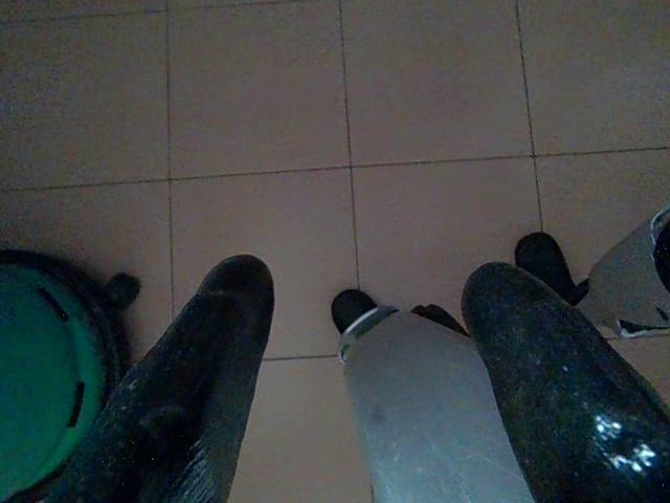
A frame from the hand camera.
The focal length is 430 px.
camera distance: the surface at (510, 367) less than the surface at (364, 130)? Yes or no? yes
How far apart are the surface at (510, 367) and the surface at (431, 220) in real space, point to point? My estimate is 0.586 m.
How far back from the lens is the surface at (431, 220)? It's roughly 0.648 m from the lens.
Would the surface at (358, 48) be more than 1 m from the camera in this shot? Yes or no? no
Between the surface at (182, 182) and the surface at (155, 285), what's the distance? Around 0.164 m, point to point.
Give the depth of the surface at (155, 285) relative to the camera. About 0.650 m.
